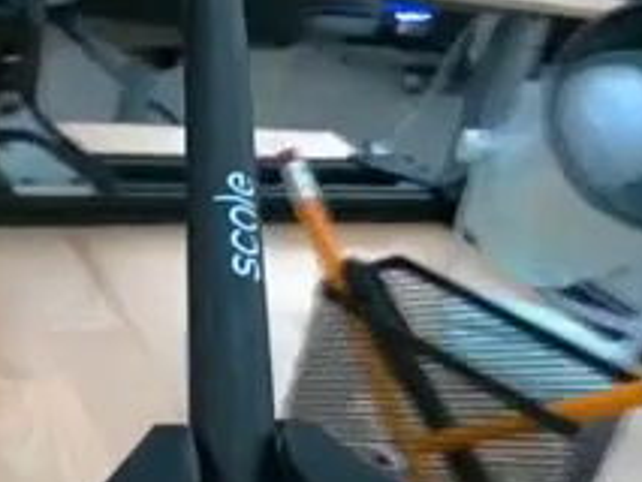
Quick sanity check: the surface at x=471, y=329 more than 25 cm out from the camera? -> Yes
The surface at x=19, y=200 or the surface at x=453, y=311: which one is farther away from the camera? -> surface at x=19, y=200
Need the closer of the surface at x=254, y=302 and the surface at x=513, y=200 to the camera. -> surface at x=254, y=302
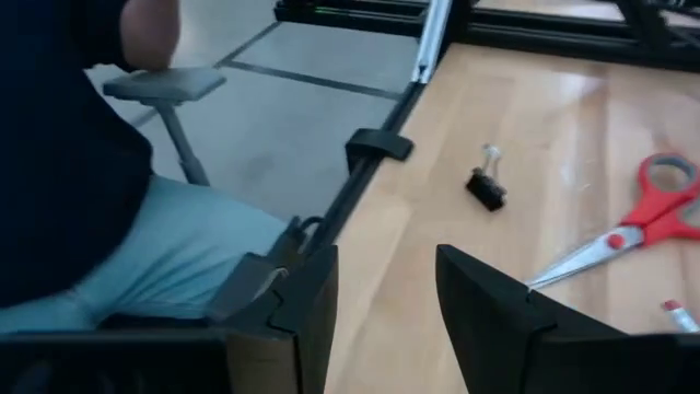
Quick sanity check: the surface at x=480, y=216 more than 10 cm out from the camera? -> Yes
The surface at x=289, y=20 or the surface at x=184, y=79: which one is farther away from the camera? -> surface at x=289, y=20
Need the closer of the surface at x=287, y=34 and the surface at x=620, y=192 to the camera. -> surface at x=620, y=192
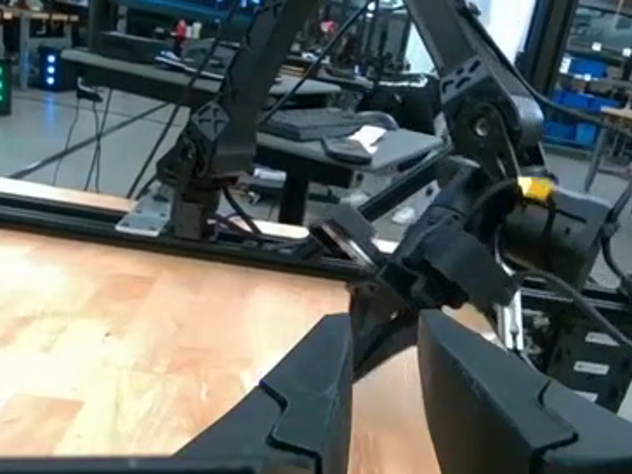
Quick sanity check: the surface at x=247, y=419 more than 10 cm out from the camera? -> No
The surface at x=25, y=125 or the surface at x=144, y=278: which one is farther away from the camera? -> surface at x=25, y=125
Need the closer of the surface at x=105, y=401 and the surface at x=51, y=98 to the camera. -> surface at x=105, y=401
